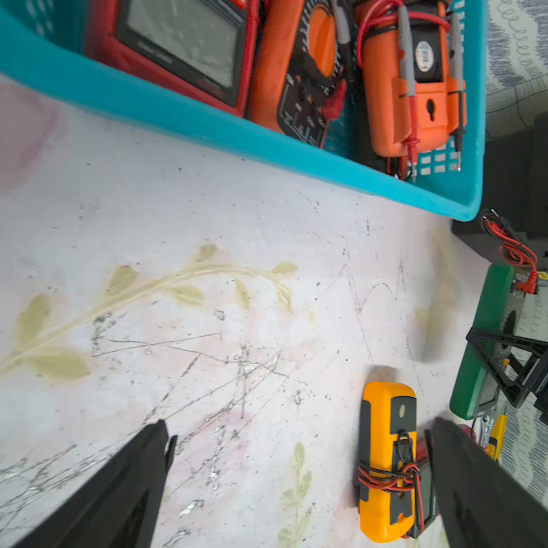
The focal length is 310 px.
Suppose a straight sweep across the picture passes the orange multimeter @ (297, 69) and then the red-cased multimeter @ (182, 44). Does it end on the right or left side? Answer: left
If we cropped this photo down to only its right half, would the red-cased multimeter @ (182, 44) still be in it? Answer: no
